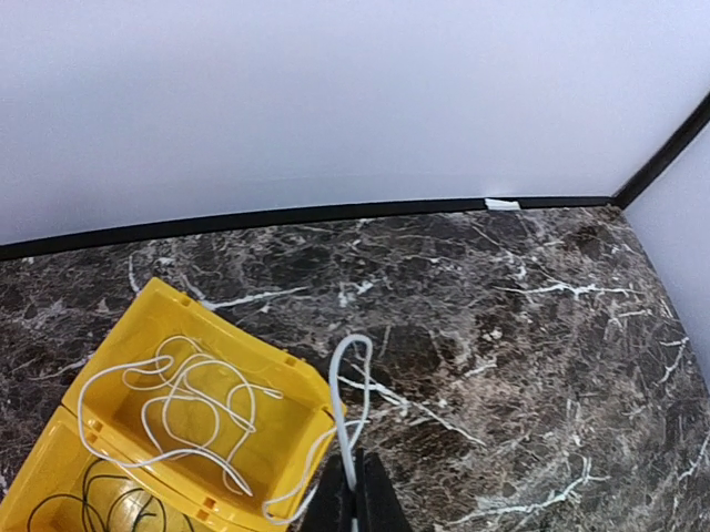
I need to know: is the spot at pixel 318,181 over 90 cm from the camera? No
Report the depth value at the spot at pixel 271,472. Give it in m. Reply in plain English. In camera coordinates, the spot at pixel 271,472 has a depth of 0.277 m.
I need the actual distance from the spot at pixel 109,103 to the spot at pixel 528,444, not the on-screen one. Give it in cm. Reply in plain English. The vector from the spot at pixel 109,103 to the spot at pixel 528,444 has a length of 51.2 cm.
